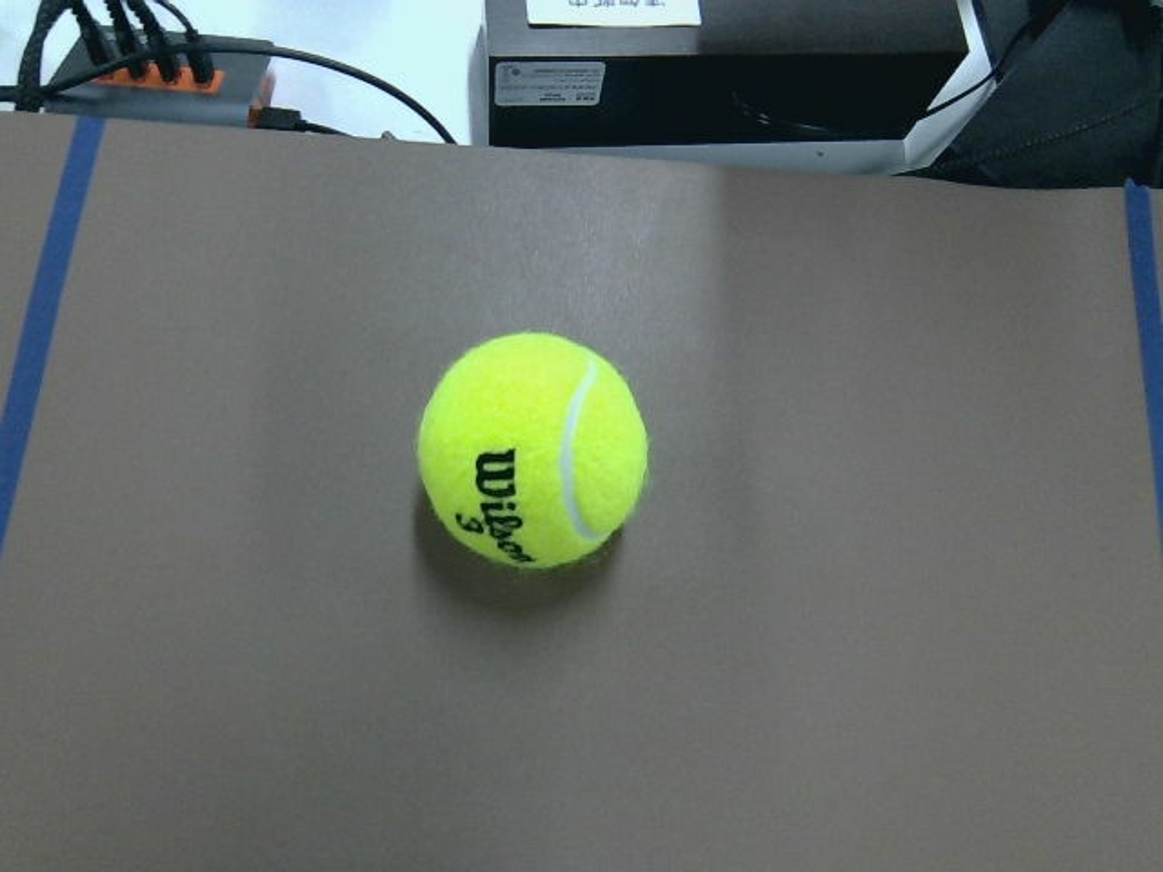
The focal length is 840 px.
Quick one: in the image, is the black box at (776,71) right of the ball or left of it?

right

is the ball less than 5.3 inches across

Yes

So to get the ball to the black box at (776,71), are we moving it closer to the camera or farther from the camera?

farther

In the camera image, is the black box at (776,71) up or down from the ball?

up

